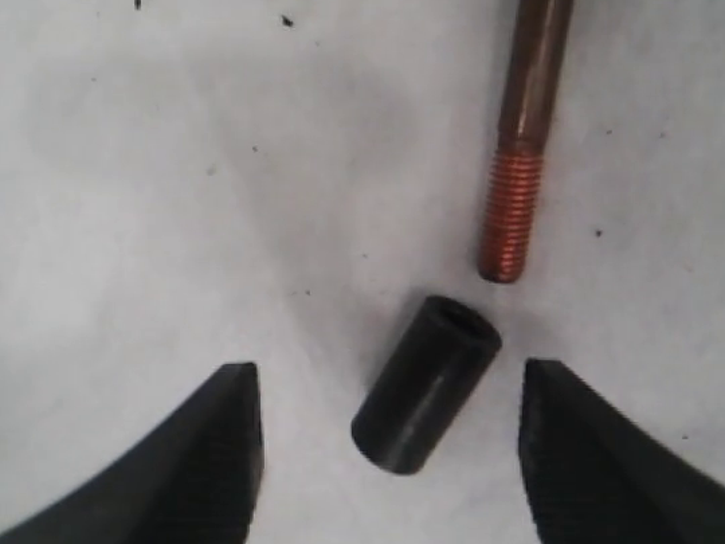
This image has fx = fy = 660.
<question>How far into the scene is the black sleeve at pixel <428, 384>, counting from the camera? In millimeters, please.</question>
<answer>130 mm</answer>
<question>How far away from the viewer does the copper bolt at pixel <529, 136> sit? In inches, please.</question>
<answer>4.8 in</answer>
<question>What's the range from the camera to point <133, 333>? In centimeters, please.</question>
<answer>17.0 cm</answer>
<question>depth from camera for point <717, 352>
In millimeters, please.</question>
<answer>129 mm</answer>
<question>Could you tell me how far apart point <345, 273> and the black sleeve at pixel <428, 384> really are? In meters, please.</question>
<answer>0.033 m</answer>
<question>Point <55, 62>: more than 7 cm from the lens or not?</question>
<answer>yes</answer>
